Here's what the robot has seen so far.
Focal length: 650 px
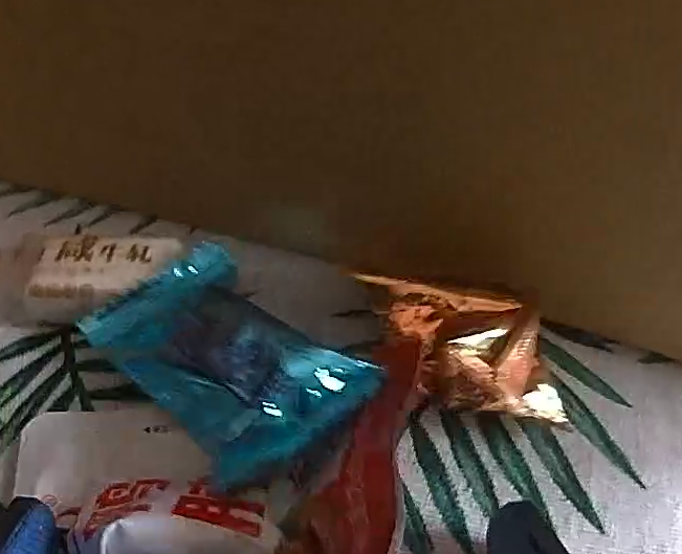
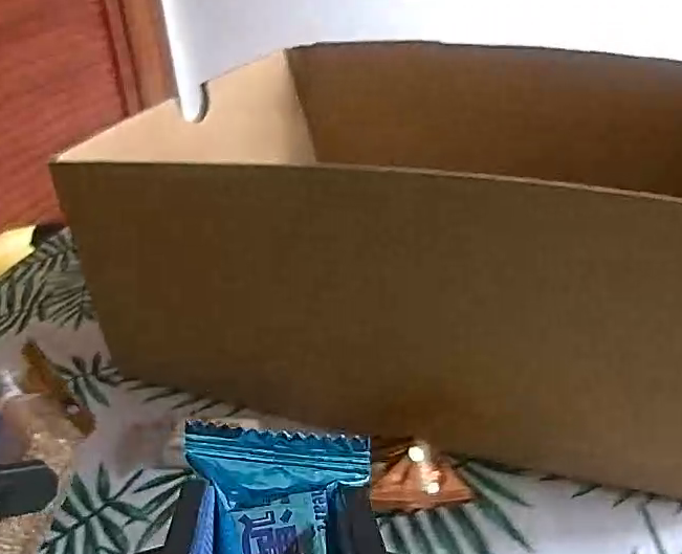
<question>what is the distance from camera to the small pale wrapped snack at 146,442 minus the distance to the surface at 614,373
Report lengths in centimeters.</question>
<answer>7.3 cm</answer>
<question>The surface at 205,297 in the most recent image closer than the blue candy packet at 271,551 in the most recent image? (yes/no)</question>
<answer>No</answer>
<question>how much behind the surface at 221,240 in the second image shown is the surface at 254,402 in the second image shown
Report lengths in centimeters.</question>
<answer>4.5 cm</answer>
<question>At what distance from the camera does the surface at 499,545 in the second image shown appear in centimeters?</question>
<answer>21.3 cm</answer>
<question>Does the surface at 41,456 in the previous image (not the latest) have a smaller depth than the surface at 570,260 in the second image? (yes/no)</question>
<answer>Yes</answer>
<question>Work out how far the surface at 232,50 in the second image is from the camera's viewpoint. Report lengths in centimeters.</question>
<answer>217.7 cm</answer>
